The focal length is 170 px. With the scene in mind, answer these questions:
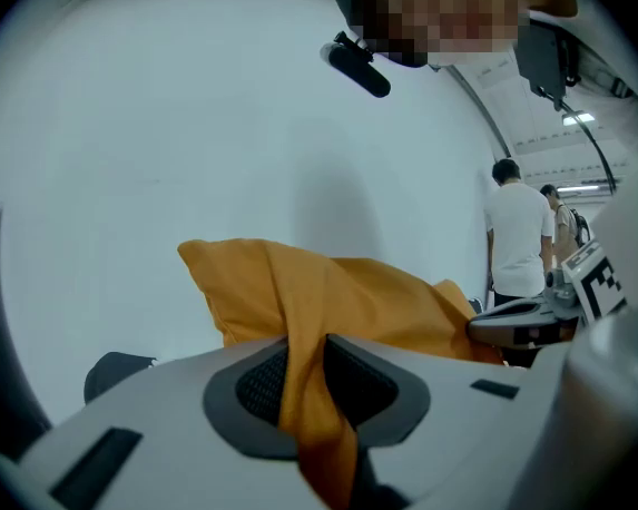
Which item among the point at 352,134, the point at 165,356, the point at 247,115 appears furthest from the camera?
the point at 352,134

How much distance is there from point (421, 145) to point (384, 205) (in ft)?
1.230

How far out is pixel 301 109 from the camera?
1.137ft

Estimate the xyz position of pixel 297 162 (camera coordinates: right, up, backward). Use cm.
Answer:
(-4.6, 20.9, -34.8)

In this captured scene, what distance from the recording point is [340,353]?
0.090 metres

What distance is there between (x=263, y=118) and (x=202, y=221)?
26.5 centimetres

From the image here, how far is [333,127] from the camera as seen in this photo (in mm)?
386

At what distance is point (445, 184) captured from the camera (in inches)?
22.55

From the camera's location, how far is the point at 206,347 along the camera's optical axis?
0.271 m

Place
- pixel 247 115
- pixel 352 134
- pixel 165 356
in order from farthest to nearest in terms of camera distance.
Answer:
1. pixel 352 134
2. pixel 247 115
3. pixel 165 356

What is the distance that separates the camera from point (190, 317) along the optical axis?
0.260 m

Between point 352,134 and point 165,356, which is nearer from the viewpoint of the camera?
point 165,356

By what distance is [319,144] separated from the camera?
36.9cm

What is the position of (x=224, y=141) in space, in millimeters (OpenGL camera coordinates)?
(-190, 232, -278)

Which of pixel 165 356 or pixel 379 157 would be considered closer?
pixel 165 356

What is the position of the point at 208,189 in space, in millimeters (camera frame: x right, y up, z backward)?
(-207, 125, -272)

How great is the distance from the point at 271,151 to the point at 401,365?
399 millimetres

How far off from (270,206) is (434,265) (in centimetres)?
51.5

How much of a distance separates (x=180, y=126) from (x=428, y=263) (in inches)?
28.80

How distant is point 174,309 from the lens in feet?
0.809

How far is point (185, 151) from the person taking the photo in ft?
0.804

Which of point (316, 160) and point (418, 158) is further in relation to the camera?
point (418, 158)

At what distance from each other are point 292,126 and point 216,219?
277mm
